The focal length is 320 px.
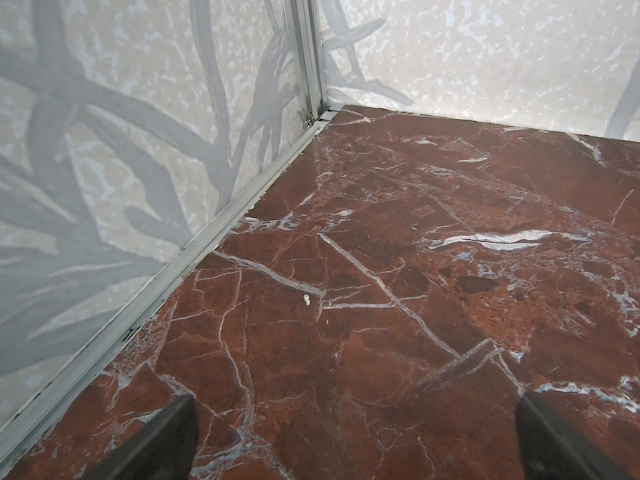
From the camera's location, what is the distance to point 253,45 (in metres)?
0.38

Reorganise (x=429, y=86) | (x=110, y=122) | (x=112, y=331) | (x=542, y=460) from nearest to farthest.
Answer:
(x=542, y=460)
(x=110, y=122)
(x=112, y=331)
(x=429, y=86)

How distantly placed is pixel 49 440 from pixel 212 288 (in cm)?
11.1

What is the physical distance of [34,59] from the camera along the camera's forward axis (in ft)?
0.75

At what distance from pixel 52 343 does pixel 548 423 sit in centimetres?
32.9

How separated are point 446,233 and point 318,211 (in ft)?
0.38

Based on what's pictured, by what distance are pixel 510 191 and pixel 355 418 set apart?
229 millimetres

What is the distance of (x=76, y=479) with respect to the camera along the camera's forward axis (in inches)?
7.07

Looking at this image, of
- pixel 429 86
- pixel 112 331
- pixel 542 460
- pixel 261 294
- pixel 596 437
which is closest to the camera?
pixel 542 460

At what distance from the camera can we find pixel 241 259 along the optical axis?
268 mm

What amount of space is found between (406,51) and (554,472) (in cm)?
43.1

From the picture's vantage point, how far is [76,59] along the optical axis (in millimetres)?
245

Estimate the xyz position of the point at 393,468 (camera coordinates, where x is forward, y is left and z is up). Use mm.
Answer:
(157, -37, -105)

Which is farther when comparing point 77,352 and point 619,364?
point 77,352

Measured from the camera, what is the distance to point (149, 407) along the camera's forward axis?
19.8cm

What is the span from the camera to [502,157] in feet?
1.02

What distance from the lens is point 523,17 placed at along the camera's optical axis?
31.7 cm

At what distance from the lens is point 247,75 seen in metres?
0.38

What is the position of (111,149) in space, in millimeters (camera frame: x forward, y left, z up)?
(279, 167, 70)

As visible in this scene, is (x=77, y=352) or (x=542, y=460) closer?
(x=542, y=460)

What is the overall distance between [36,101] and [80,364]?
0.17 meters

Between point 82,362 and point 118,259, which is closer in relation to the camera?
point 82,362

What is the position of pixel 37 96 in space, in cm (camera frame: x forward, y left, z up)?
(23.4, 18.6, 9.0)
